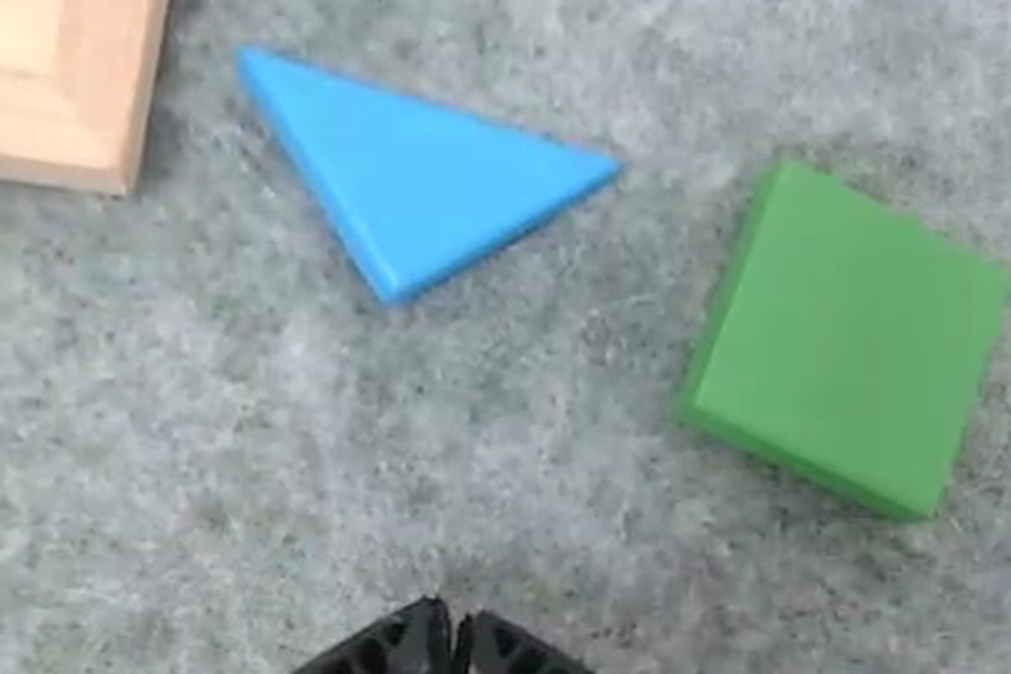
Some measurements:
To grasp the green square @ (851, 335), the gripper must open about 3.6 centimeters.
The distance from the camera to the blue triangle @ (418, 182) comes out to 13.5 centimeters.
